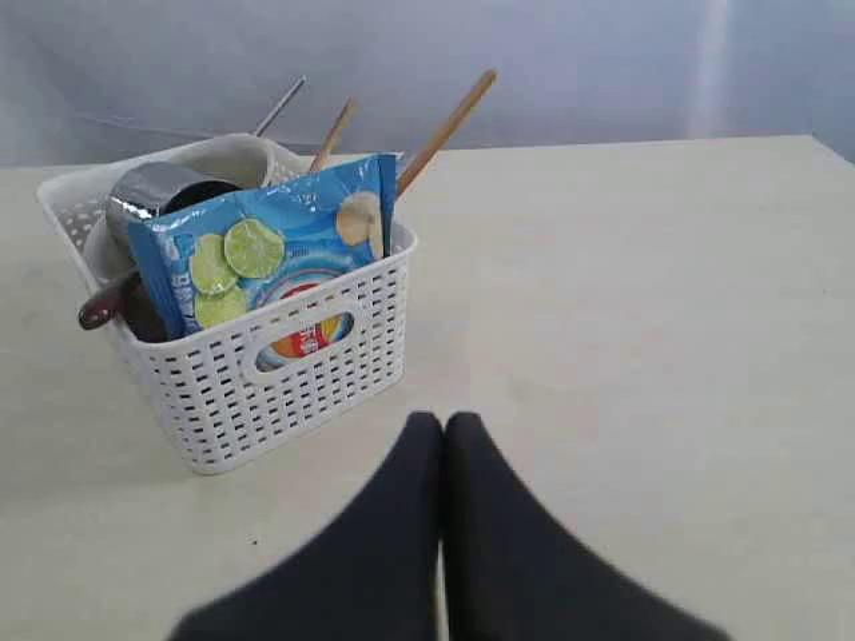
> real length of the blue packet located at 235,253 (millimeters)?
It's 122 millimeters long.
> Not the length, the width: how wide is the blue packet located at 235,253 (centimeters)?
roughly 5.1 centimeters
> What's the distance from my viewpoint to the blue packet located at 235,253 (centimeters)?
I'd estimate 29.4 centimeters.
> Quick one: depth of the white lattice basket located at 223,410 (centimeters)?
It's about 31.0 centimeters away.
